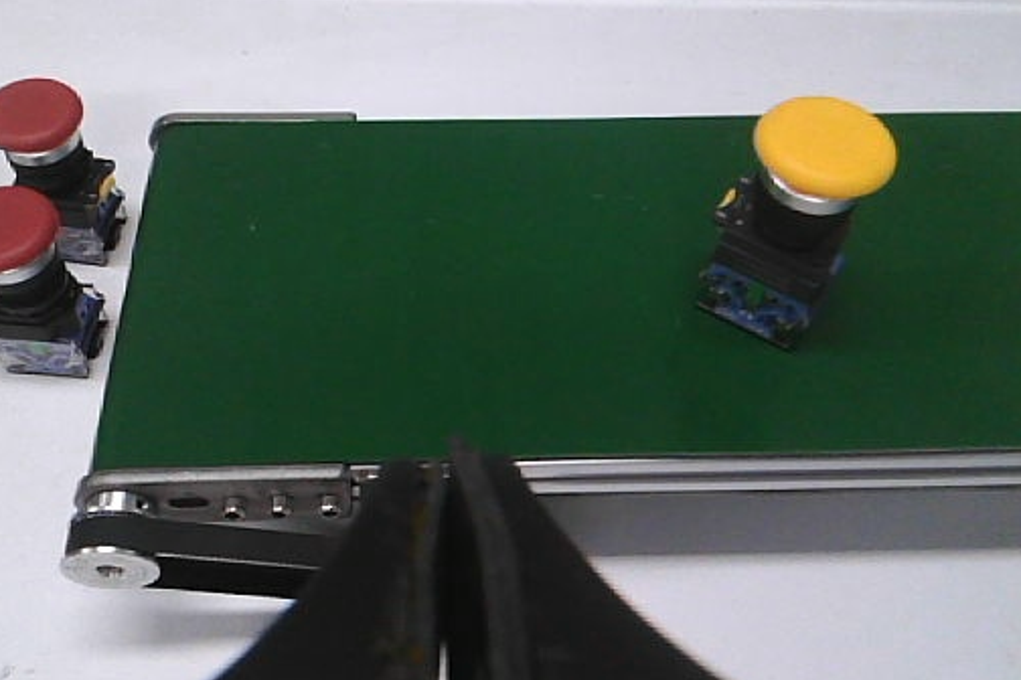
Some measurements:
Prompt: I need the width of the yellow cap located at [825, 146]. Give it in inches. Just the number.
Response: 1.5

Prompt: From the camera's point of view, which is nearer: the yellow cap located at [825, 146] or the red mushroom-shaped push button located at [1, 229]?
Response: yellow cap

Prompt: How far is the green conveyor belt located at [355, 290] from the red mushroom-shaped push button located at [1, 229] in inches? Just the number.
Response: 4.9

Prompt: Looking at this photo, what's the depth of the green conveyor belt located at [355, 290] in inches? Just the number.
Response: 13.3

